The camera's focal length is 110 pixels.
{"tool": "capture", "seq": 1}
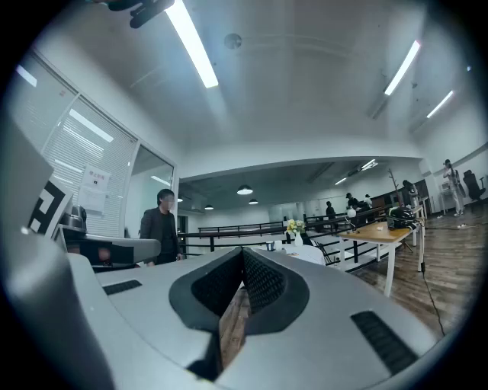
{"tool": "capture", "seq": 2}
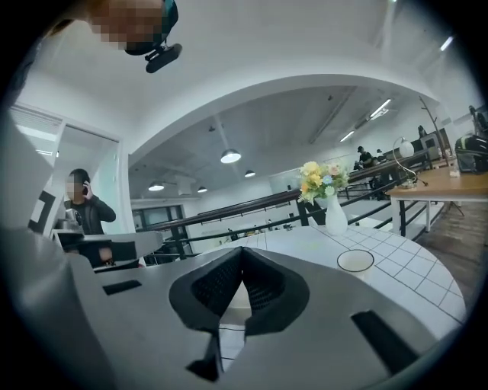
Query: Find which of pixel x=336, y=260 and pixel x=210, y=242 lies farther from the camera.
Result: Pixel x=210, y=242
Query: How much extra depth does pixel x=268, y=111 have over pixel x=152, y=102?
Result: Roughly 1.56 meters
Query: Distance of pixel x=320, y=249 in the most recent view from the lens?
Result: Roughly 0.37 meters
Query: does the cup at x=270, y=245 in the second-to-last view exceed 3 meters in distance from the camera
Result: No
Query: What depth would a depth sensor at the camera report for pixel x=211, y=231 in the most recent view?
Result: Roughly 6.10 meters
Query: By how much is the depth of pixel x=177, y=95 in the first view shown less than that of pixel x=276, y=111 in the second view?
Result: 1.15 meters
